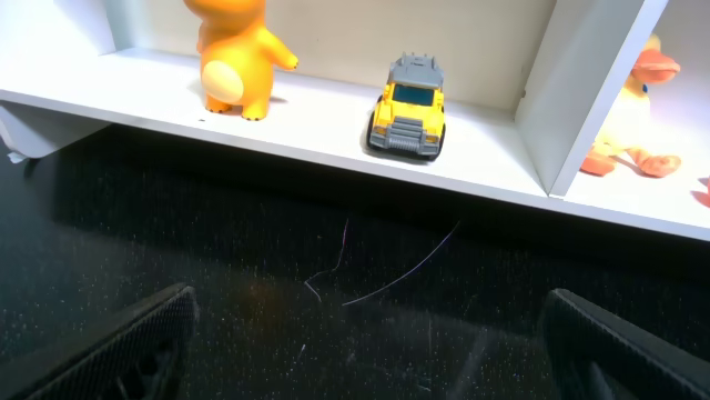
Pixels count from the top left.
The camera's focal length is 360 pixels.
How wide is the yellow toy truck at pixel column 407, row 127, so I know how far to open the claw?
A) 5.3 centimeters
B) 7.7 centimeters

A

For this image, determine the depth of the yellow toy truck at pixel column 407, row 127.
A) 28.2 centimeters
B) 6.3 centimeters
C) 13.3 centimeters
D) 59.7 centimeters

A

